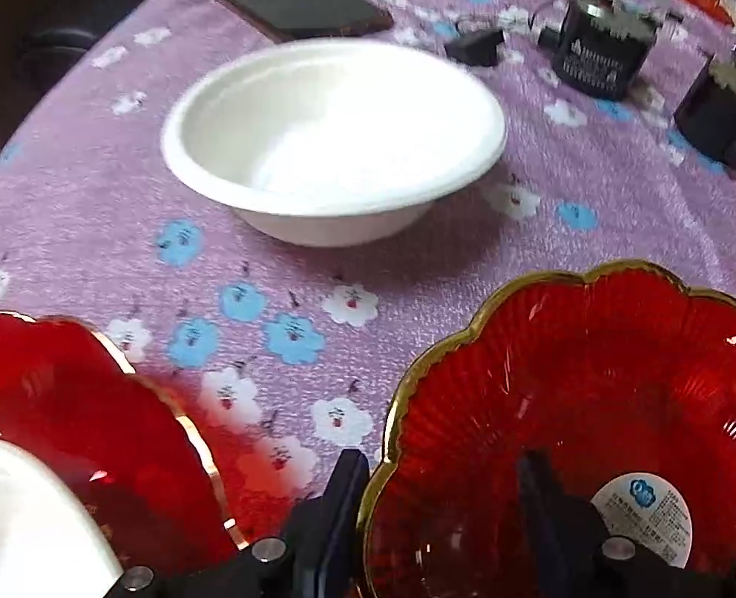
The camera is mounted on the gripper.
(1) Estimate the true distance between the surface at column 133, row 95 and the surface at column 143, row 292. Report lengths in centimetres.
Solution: 14.8 centimeters
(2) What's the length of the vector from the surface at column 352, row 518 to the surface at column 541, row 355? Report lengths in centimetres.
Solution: 7.6 centimeters
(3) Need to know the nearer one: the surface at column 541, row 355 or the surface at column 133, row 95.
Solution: the surface at column 541, row 355
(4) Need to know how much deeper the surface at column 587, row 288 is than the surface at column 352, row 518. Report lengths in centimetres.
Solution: 3.3 centimeters
